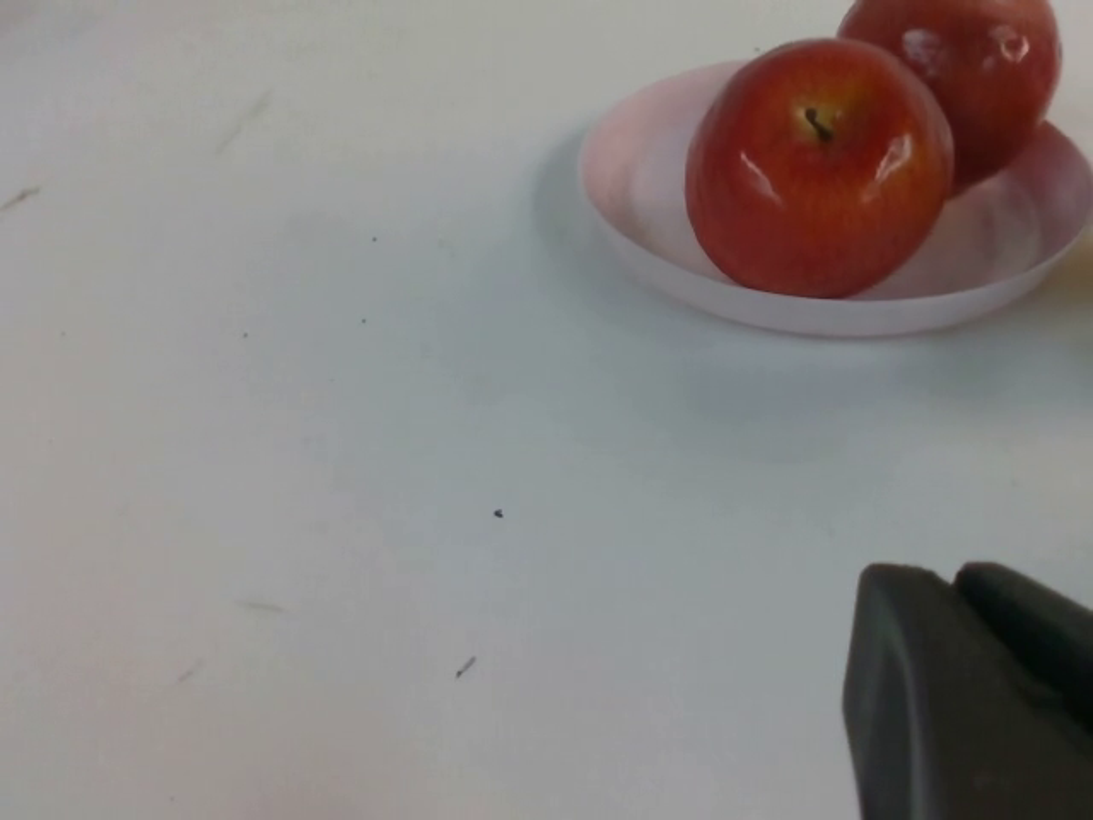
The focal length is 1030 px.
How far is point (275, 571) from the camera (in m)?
0.286
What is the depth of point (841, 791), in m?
0.227
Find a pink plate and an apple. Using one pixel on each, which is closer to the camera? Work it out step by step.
Pink plate: pixel (996, 243), depth ≈ 36.9 cm
Apple: pixel (822, 152), depth ≈ 30.4 cm
Comparison: 30.4 < 36.9
Answer: apple
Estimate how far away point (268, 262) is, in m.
0.404
